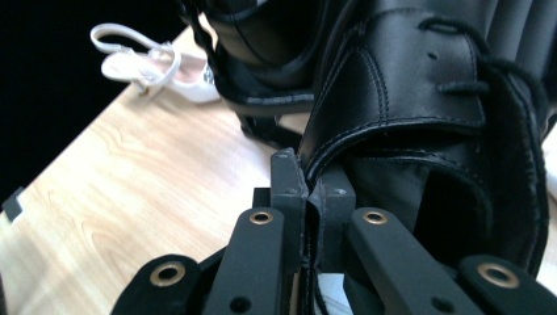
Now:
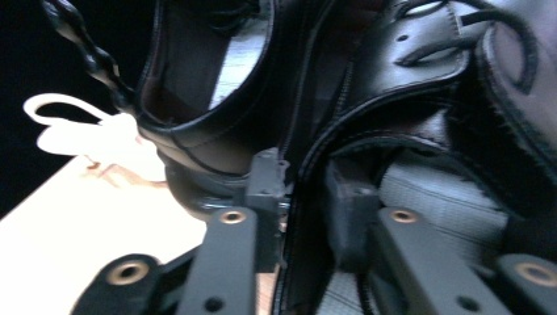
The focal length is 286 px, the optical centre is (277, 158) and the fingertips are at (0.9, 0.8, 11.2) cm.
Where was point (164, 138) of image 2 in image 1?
[229, 26]
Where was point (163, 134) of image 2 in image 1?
[226, 25]
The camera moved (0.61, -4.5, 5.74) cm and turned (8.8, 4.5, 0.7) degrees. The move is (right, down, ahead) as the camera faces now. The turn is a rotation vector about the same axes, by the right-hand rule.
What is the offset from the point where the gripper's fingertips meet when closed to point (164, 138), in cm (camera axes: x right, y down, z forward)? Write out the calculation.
Match in image 1: (229, 26)
Lens distortion: small
With the camera's turn undone = (229, 26) rotated by (-8.8, -4.5, -0.7) degrees = (208, 75)
Parallax in y = 75 - 138 = -63 px
Pixels from centre = 75 - 158 = -83 px
Depth = (focal length × move down - pixels from centre × move ahead) / parallax = (286 × (-4.5) - (-83) × 5.74) / (-63) = (-1287 - (-476.42)) / (-63) = -810.58 / (-63) = 12.9 cm
Right of the camera = (x - centre x) × depth / focal length = (164 - 277) × 12.9 / 286 = -5.1 cm
Down from the camera = (y - centre y) × depth / focal length = (138 - 158) × 12.9 / 286 = -0.9 cm
Offset = (right, down, depth) - fingertips = (-5.1, -0.9, 12.9) - (0.9, 0.8, 11.2) = (-6.0, -1.7, 1.7) cm
Between the fingers? no
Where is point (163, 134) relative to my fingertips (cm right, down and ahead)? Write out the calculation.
Match in image 1: (226, 25)
Lens distortion: small
With the camera's turn undone = (226, 25) rotated by (-8.8, -4.5, -0.7) degrees = (205, 74)
Parallax in y = 74 - 134 = -60 px
Pixels from centre = 74 - 158 = -84 px
Depth = (focal length × move down - pixels from centre × move ahead) / parallax = (286 × (-4.5) - (-84) × 5.74) / (-60) = (-1287 - (-482.16)) / (-60) = -804.84 / (-60) = 13.4 cm
Right of the camera = (x - centre x) × depth / focal length = (163 - 277) × 13.4 / 286 = -5.3 cm
Down from the camera = (y - centre y) × depth / focal length = (134 - 158) × 13.4 / 286 = -1.1 cm
Offset = (right, down, depth) - fingertips = (-5.3, -1.1, 13.4) - (0.9, 0.8, 11.2) = (-6.2, -1.9, 2.2) cm
Between the fingers? no
